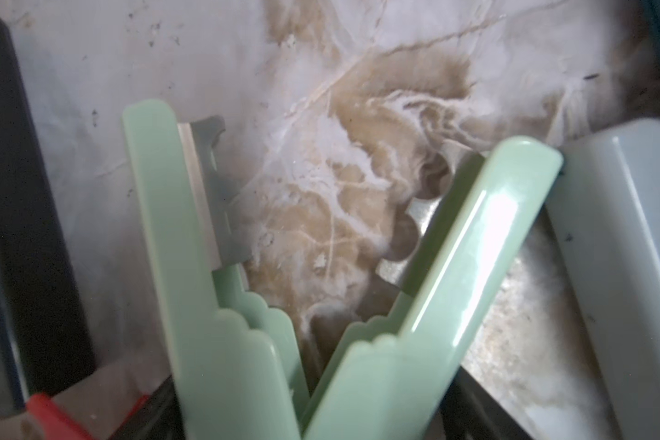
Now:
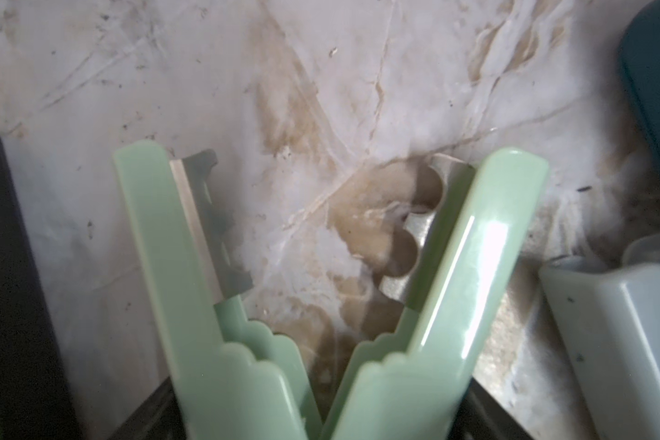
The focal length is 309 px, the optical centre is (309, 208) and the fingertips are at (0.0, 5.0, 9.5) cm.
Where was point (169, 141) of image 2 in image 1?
[174, 29]
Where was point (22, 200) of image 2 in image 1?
[29, 89]
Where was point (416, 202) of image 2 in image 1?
[418, 90]
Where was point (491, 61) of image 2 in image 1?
out of view
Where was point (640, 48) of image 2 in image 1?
out of view
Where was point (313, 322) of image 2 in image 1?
[311, 208]
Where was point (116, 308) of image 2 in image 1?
[117, 194]
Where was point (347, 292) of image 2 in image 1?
[346, 179]
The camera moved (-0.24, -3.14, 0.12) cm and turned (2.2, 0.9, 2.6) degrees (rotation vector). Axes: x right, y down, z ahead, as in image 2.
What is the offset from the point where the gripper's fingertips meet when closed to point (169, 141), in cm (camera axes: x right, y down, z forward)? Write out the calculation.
Match in image 1: (174, 29)
Lens distortion: small
Without the rotation = (174, 29) rotated by (-2.2, -0.9, -2.6) degrees = (163, 50)
Disparity in y = 50 − 141 = -91 px
Pixels from centre = 50 − 208 = -158 px
Depth = (focal length × move down − pixels from centre × move ahead) / disparity = (309 × (-3.14) − (-158) × 0.12) / (-91) = (-970.26 − (-18.96)) / (-91) = -951.3 / (-91) = 10.5 cm
Right of the camera ≈ -4.7 cm
Down from the camera ≈ -2.1 cm
Offset = (right, down, depth) − fingertips = (-4.7, -2.1, 10.5) − (0.0, 5.0, 9.5) = (-4.7, -7.1, 1.0) cm
Between the fingers? no
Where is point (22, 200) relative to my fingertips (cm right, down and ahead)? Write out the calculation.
Match in image 1: (29, 89)
Lens distortion: small
Without the rotation = (29, 89) rotated by (-2.2, -0.9, -2.6) degrees = (19, 114)
Disparity in y = 114 − 200 = -86 px
Pixels from centre = 114 − 208 = -94 px
Depth = (focal length × move down − pixels from centre × move ahead) / disparity = (309 × (-3.14) − (-94) × 0.12) / (-86) = (-970.26 − (-11.28)) / (-86) = -958.98 / (-86) = 11.2 cm
Right of the camera = (x − centre x) × depth / focal length = (22 − 309) × 11.2 / 309 = -10.4 cm
Down from the camera = (y − centre y) × depth / focal length = (200 − 208) × 11.2 / 309 = -0.3 cm
Offset = (right, down, depth) − fingertips = (-10.4, -0.3, 11.2) − (0.0, 5.0, 9.5) = (-10.4, -5.3, 1.7) cm
Between the fingers? no
